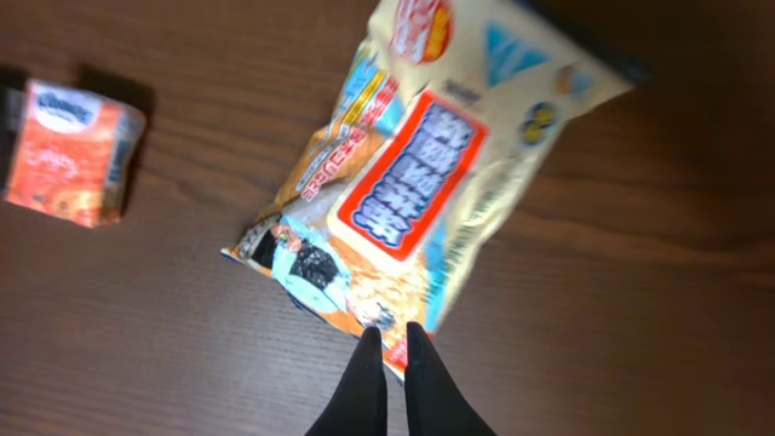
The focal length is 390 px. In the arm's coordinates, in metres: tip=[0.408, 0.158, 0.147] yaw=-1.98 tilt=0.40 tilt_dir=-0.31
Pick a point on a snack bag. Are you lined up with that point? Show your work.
Snack bag: at (81, 128)
Where the gripper would land: (393, 280)
Gap right in the image ~ -0.175 m
Gap up in the image ~ 0.079 m
Image right, in the arm's axes = (cos(yaw), sin(yaw)) = (cos(-1.98), sin(-1.98)) = (-0.398, -0.917)
Image up, in the arm's axes = (-sin(yaw), cos(yaw)) = (0.917, -0.398)
Move = gap right * image right + gap up * image up = -0.175 * (-0.398, -0.917) + 0.079 * (0.917, -0.398) = (0.142, 0.129) m
Target = tip + move = (0.408, 0.158) + (0.142, 0.129) = (0.550, 0.287) m
Distance to move = sqrt(0.142**2 + 0.129**2) = 0.192 m
Lined up (within 0.02 m)? 0.192 >= 0.02, so no
